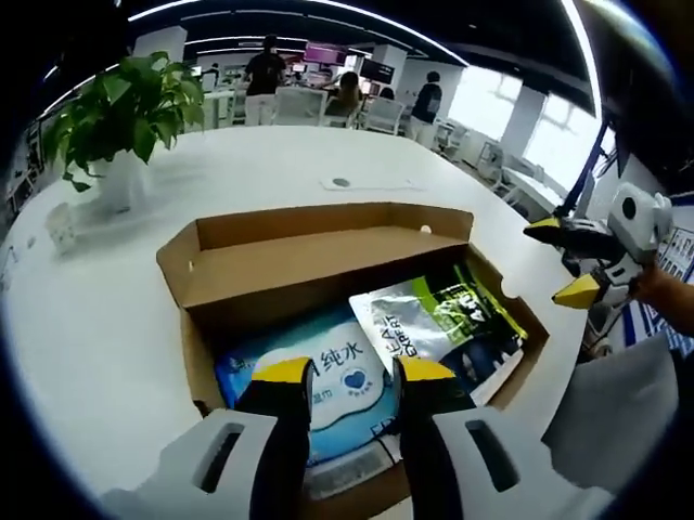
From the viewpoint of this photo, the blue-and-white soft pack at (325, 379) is 15 cm away.
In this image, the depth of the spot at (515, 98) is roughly 314 cm.
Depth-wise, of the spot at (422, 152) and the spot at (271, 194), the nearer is the spot at (271, 194).
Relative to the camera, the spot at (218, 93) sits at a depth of 193 cm.
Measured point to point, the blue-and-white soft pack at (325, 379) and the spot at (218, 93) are 327 cm apart.
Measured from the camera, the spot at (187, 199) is 33 cm away.
